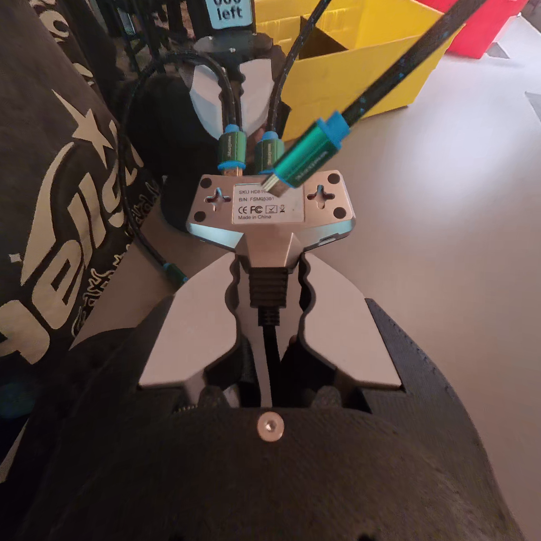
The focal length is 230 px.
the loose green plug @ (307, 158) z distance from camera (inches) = 3.8
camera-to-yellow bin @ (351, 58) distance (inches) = 11.1
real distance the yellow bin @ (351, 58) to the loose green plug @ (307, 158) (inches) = 11.6
